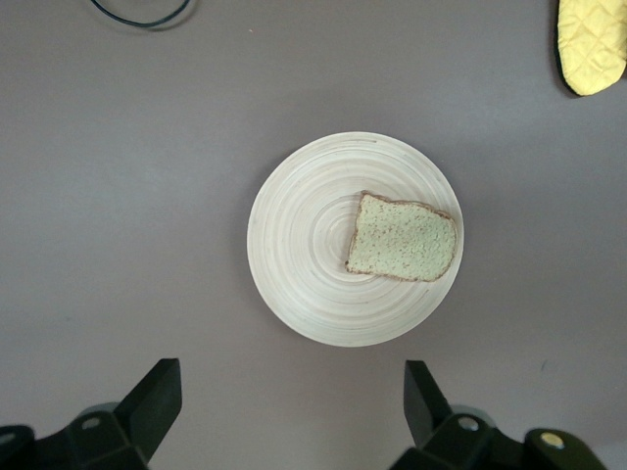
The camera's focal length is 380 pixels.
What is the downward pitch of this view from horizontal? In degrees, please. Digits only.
80

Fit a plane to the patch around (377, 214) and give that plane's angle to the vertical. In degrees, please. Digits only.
79

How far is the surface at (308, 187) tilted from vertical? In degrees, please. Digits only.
74

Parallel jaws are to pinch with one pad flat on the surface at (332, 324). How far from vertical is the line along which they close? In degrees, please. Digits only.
10

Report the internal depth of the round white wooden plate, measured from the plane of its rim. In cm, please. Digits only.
2.8

